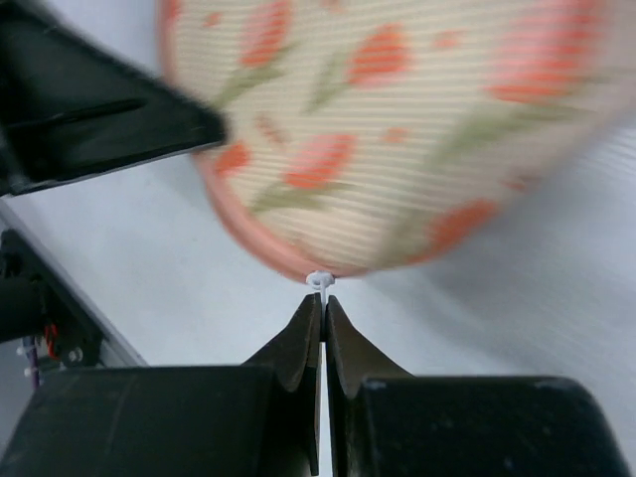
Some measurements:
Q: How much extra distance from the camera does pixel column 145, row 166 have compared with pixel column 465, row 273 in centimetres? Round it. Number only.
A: 12
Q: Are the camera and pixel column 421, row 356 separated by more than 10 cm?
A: yes
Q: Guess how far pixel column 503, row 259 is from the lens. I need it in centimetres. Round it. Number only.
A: 17
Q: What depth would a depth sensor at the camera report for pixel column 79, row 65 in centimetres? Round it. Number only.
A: 16
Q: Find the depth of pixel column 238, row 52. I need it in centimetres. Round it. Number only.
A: 16
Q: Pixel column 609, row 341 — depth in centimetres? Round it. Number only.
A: 15
